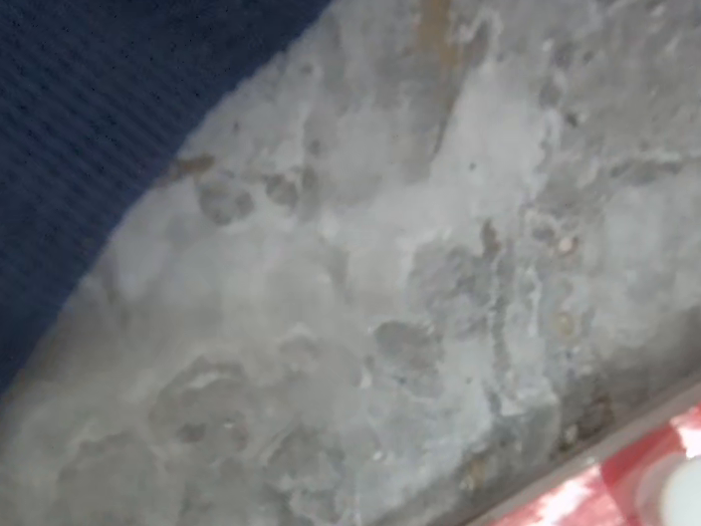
Am I right that pixel column 684, row 120 is closer to the camera than pixel column 35, row 16, or not? Return a boolean.
=> false
Along the viewing direction, how far away is pixel column 567, row 454?
=> 9.1 centimeters
Distance from pixel column 308, row 215 to pixel column 567, row 454?
=> 4.7 centimeters
how far pixel column 35, row 16 from pixel column 181, row 194
=> 2.0 centimeters
How far does the camera sit from pixel column 357, row 333?
=> 8.5 centimeters
need distance pixel column 357, row 333 to pixel column 660, row 24
=> 5.5 centimeters
Camera distance of pixel column 660, row 24?
=> 9.3 centimeters
